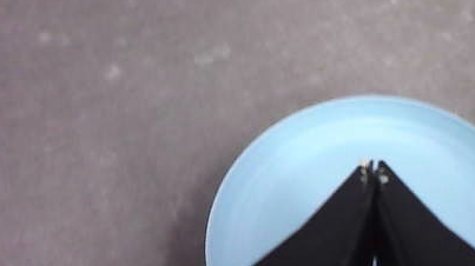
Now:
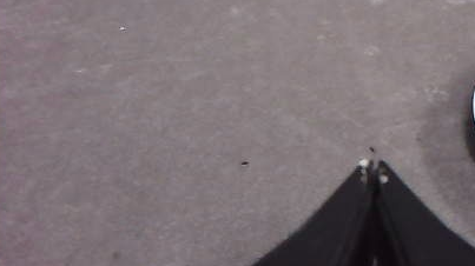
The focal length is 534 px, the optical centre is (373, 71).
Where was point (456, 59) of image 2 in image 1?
[202, 150]
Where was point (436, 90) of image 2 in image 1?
[181, 201]
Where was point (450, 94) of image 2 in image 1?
[195, 205]
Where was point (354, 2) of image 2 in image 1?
[86, 83]
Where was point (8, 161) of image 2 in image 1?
out of view
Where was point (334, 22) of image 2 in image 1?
[63, 122]
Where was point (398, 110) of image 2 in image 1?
[140, 242]
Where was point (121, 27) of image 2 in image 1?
out of view
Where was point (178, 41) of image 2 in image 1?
out of view
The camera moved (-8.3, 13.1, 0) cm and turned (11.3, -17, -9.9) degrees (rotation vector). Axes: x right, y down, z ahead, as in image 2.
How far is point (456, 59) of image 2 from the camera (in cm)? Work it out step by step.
In image 1: (202, 150)
Lens distortion: small
Without the rotation = (202, 150) rotated by (-11.3, 17, 9.9) degrees = (342, 238)
Shift in y = 238 - 59 = 179 px
Pixels from centre = 238 - 71 = 167 px
Depth = (focal length * move down - pixels from centre * move ahead) / shift = (534 * 13.1 - 167 * 0) / 179 = (6995.4 - 0) / 179 = 6995.4 / 179 = 39.1 cm
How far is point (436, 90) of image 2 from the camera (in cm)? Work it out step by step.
In image 1: (181, 201)
Lens distortion: small
Without the rotation = (181, 201) rotated by (-11.3, 17, 9.9) degrees = (312, 284)
Shift in y = 284 - 90 = 194 px
Pixels from centre = 284 - 71 = 213 px
Depth = (focal length * move down - pixels from centre * move ahead) / shift = (534 * 13.1 - 213 * 0) / 194 = (6995.4 - 0) / 194 = 6995.4 / 194 = 36.1 cm
